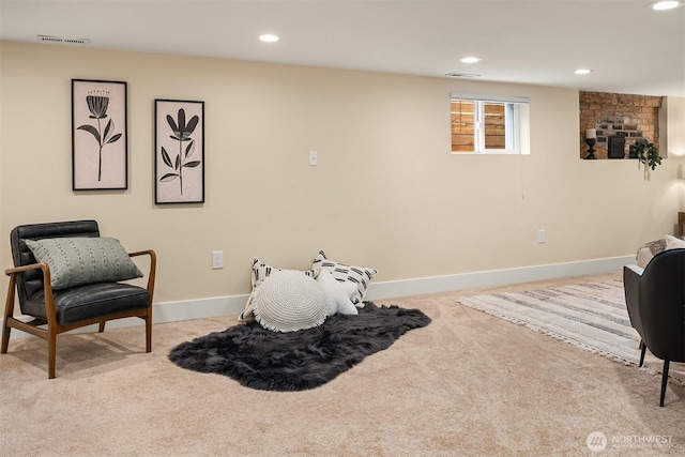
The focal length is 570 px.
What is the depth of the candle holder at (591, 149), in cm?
629.7
